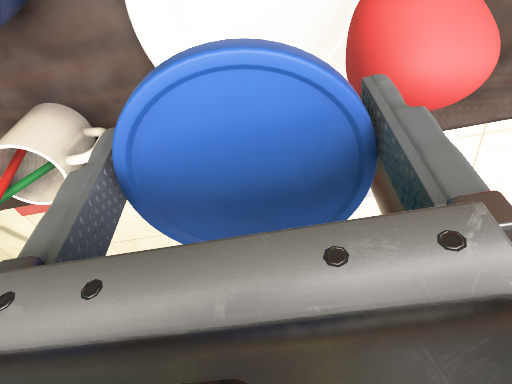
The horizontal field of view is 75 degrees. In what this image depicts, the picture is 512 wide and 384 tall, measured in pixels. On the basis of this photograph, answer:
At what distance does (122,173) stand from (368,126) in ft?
0.31

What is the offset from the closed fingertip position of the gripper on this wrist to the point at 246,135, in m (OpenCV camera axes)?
(0.003, 0.011, -0.028)

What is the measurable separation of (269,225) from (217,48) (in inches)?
3.27

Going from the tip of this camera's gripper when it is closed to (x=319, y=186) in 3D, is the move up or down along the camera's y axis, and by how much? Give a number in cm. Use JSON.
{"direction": "down", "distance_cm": 2.9}

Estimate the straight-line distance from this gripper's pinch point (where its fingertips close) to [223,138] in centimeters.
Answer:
3.1

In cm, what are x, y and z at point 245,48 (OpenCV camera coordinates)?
(-0.3, -4.3, 10.1)

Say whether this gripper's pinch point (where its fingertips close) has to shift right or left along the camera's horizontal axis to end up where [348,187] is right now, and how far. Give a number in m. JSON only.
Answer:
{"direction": "right", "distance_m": 0.045}

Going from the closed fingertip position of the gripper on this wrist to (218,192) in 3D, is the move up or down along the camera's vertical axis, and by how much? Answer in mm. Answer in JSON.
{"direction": "down", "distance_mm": 32}

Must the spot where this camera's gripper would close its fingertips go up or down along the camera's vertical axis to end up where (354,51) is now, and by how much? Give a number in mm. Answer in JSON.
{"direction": "up", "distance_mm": 57}

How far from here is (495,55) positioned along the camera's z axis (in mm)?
193

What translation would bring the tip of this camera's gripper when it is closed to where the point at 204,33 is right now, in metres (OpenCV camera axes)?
(-0.048, -0.136, 0.203)

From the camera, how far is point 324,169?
0.13 m

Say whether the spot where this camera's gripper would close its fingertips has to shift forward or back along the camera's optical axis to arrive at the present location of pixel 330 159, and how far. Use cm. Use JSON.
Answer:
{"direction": "back", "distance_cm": 2.0}

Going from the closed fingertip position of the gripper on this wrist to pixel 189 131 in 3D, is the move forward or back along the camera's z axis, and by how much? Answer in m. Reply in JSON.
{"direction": "back", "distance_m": 0.030}

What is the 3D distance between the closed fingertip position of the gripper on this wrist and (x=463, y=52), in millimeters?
131

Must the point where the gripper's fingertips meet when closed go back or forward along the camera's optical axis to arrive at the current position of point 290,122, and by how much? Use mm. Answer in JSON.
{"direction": "back", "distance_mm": 32}

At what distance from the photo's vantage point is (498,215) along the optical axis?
0.07 m

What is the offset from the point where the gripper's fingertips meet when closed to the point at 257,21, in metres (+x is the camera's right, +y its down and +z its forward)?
(0.008, -0.145, 0.195)

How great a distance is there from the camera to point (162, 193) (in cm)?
14.2

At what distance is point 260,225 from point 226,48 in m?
0.08
